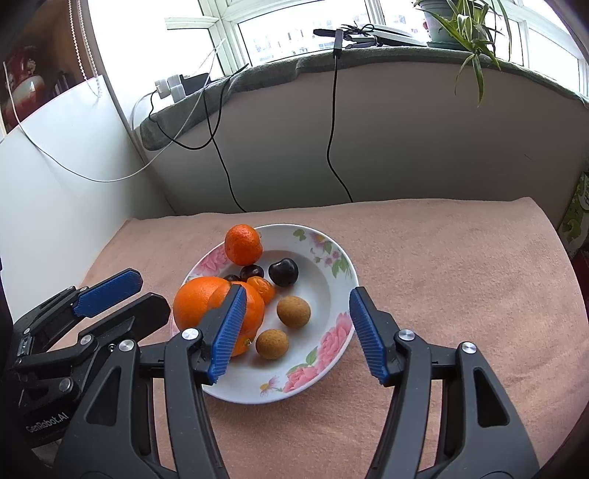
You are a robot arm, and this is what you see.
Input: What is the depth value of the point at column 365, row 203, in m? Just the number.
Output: 0.283
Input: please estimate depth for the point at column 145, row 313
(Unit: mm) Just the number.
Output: 90
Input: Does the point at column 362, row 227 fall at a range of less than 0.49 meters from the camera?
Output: yes
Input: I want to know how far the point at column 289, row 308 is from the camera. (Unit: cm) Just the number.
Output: 17.1
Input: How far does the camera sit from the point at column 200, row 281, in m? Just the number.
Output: 0.169
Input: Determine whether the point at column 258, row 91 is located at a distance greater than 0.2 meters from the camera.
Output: yes
